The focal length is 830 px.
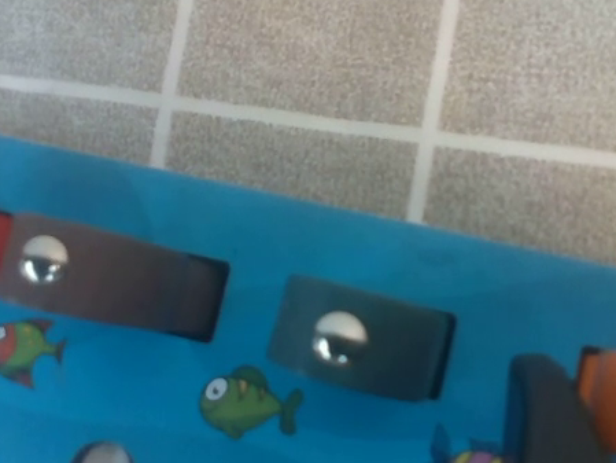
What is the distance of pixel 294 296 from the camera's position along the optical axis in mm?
108

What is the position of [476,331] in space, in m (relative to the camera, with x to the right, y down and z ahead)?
(0.028, 0.016, 0.135)

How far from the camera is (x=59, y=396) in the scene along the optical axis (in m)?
0.146

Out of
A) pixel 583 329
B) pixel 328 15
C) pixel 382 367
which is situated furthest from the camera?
pixel 328 15

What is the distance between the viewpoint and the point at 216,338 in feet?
0.465

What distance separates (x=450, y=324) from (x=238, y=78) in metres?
0.061

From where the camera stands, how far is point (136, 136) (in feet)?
0.518

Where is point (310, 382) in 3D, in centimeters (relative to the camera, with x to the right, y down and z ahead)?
(0.0, 2.5, 13.8)

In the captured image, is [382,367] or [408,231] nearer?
[382,367]

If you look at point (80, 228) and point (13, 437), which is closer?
point (80, 228)

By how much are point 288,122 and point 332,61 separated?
0.046 feet

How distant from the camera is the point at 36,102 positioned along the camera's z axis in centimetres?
16.3

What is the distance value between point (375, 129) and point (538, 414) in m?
0.071

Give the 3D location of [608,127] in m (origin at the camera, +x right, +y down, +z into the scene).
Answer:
(0.052, -0.018, 0.141)

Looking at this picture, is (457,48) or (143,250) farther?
(457,48)

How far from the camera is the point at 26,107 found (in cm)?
16.3

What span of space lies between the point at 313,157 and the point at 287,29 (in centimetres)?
2.5

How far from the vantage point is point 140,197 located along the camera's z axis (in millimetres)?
147

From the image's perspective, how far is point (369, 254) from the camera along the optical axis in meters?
0.139

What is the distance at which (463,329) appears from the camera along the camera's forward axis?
5.31 inches

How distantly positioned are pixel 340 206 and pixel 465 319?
3.1cm

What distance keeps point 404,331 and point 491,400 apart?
36 mm

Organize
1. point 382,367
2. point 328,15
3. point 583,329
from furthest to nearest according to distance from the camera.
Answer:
point 328,15, point 583,329, point 382,367
